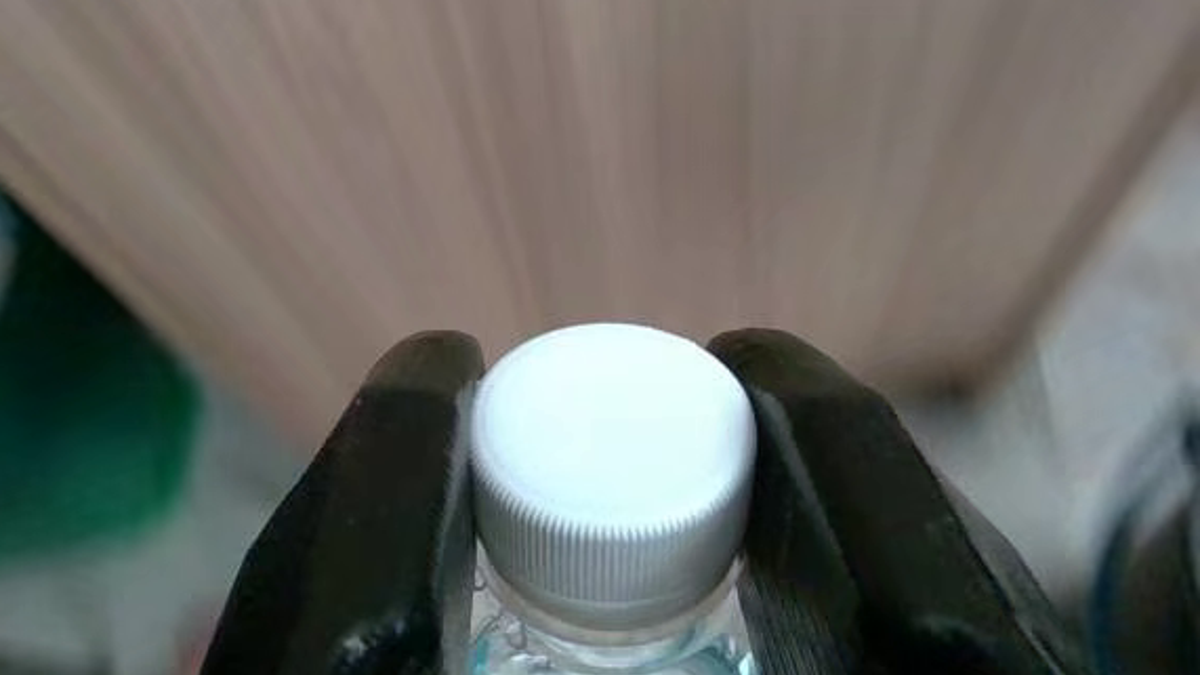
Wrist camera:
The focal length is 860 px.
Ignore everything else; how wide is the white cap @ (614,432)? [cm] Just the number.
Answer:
2.4
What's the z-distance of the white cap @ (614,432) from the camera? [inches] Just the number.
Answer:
3.1
